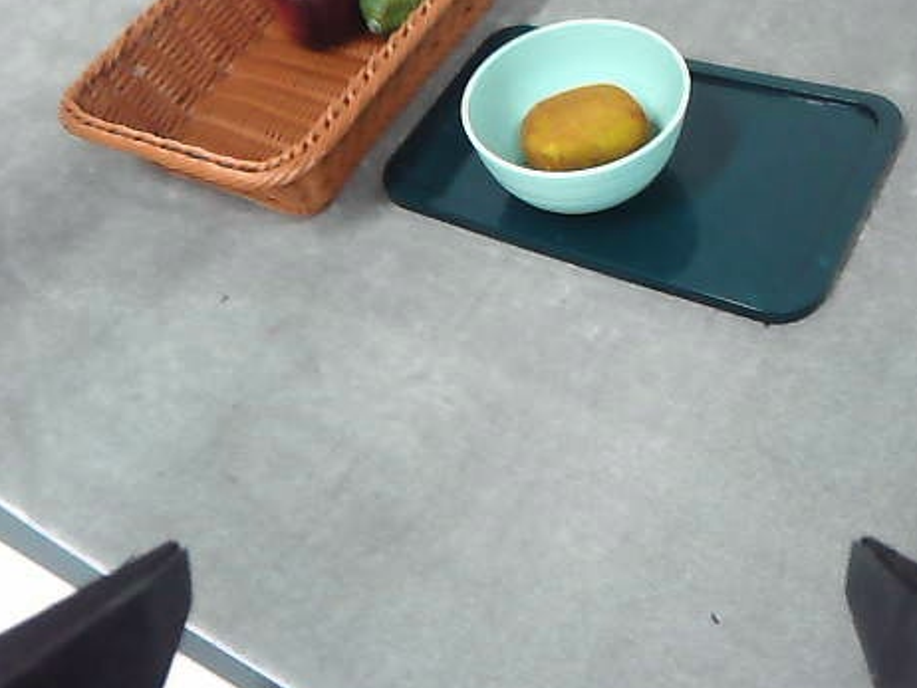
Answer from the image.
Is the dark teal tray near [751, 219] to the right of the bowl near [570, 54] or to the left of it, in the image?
Right.

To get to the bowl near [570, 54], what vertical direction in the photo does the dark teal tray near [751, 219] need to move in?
Up.

